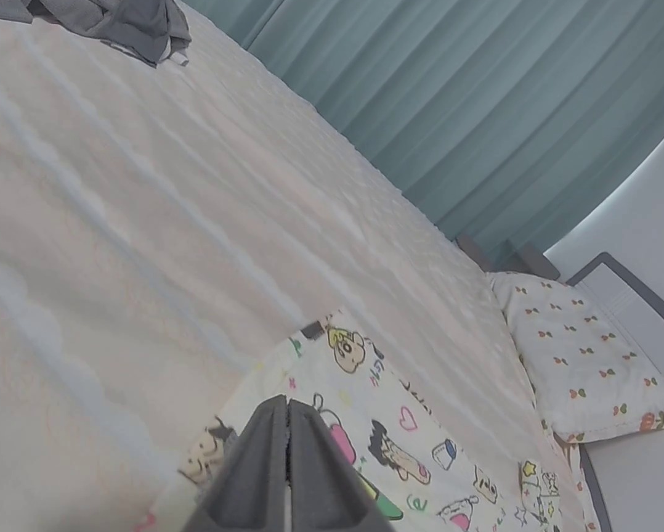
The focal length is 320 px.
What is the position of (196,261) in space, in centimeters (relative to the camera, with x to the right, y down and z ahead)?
(-9.3, -0.2, 20.8)

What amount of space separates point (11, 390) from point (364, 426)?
0.21m

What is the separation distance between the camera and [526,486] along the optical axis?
347mm

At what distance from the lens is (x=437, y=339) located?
437 millimetres

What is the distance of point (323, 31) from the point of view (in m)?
1.14

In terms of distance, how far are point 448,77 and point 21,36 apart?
1.38 metres

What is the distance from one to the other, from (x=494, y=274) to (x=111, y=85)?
3.844ft

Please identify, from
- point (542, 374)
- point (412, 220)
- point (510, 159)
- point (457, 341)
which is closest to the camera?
point (457, 341)

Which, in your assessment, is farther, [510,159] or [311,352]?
[510,159]

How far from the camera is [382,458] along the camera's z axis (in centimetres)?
20.6

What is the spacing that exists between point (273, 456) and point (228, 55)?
943mm

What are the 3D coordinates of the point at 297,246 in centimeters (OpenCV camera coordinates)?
(-3.4, -2.0, 31.8)

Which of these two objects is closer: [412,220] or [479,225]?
[412,220]

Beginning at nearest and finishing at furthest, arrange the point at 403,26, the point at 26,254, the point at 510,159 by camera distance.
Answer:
the point at 26,254
the point at 403,26
the point at 510,159

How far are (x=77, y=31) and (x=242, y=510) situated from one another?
0.52 m

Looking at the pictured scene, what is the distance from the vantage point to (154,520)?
0.10 m

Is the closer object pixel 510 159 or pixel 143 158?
pixel 143 158

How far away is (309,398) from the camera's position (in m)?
0.20

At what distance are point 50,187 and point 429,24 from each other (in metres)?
1.43

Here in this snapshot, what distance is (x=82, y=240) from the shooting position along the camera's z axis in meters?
0.15

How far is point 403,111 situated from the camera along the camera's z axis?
1260mm

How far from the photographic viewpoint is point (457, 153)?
1.31 m

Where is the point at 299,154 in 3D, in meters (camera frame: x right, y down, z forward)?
(-0.055, -0.195, 0.537)
